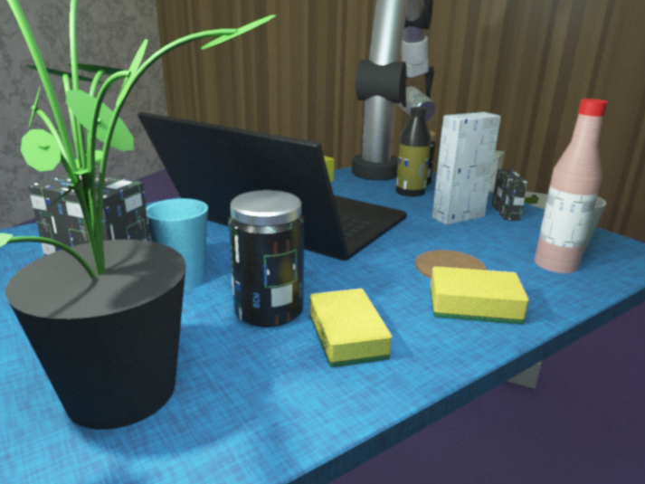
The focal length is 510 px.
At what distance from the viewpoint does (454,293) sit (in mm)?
584

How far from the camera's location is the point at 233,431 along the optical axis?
0.433m

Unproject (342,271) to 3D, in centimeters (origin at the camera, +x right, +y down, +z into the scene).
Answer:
(2.7, 4.1, 70.1)

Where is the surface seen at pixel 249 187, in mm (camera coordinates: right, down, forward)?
(-104, -77, 725)

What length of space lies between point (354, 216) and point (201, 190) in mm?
254

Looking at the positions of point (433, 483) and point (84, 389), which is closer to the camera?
point (84, 389)

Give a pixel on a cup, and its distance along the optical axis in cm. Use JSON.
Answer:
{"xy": [182, 233], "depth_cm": 60.6}

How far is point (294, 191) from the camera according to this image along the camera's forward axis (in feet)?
2.211

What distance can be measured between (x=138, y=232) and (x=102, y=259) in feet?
0.519

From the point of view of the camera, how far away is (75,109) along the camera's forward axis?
1.212 ft

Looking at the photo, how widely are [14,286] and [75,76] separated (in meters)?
0.170

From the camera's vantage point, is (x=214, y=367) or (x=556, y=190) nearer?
(x=214, y=367)

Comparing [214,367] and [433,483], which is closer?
[214,367]

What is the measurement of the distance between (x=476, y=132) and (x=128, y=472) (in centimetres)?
68.1

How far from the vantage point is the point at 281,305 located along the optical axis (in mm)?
561

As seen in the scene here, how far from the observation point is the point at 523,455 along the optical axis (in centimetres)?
156.2

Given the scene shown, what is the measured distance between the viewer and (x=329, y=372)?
505mm

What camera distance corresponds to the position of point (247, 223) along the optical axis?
0.523 m

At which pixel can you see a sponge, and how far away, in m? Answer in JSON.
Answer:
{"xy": [478, 296], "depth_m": 0.581}

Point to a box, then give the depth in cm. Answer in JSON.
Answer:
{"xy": [508, 194], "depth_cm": 87.0}
